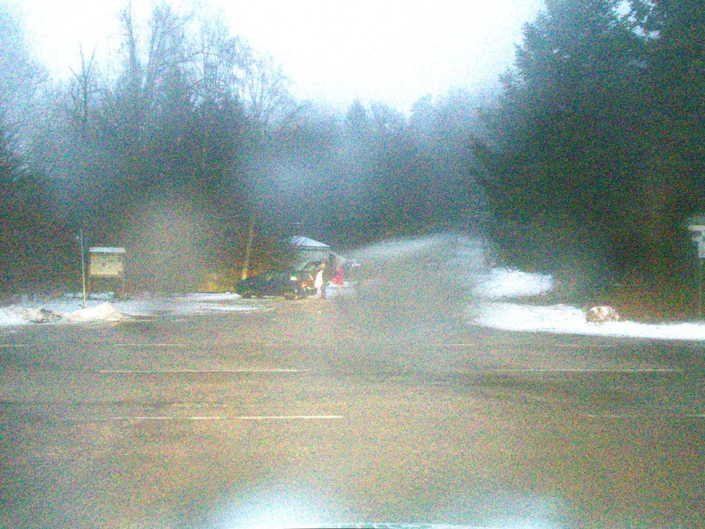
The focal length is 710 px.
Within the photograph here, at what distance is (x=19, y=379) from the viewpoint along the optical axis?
955cm

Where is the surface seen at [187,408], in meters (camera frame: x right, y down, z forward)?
(-1.83, 1.52, 7.87)

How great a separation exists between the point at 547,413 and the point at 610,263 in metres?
35.2

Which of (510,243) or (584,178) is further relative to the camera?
(510,243)

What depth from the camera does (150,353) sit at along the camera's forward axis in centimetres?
1250

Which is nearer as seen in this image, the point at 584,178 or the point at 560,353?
the point at 560,353

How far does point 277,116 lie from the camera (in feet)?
132

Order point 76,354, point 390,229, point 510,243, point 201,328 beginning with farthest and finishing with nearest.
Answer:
point 390,229, point 510,243, point 201,328, point 76,354

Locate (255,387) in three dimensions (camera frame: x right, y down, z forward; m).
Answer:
(-1.24, 1.50, 9.07)

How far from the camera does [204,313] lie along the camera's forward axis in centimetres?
2518

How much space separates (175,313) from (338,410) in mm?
18483

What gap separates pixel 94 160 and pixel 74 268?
4.53 metres

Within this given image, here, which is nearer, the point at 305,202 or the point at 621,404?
the point at 621,404

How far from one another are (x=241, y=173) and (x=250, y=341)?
22.5 metres

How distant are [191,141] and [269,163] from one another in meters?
6.19

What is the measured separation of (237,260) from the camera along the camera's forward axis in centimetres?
4152

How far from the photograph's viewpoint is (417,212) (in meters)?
64.1

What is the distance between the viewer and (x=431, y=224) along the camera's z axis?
223 feet

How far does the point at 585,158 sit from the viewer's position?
32634mm

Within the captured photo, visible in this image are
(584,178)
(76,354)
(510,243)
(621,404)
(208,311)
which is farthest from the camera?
(510,243)

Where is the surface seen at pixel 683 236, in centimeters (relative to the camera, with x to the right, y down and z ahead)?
(1522, -121, 3304)

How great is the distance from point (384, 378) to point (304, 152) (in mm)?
32097

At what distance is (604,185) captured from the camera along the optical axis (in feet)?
111
